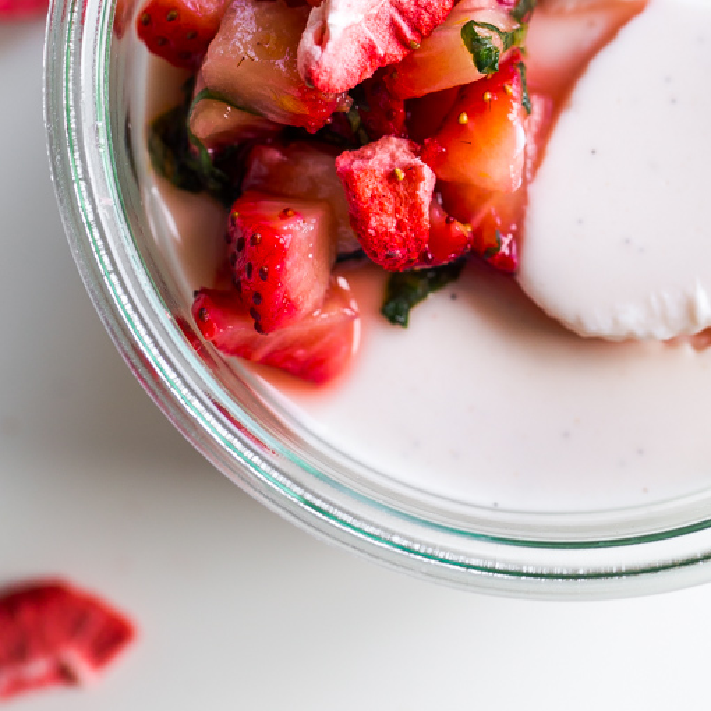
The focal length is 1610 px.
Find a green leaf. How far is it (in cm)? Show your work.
Position in the image: (416, 289)
Edge pixels: (381, 312), (463, 257)
Size in pixels = √((463 - 381)² + (312 - 257)²) = 99 px
Real size ≈ 1.1 cm
Depth = focal length × real size / size in pixels = 1610 × 1.1 / 99 = 17.9 cm
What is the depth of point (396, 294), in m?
0.17
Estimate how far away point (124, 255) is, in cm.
16.5
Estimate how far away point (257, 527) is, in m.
0.18
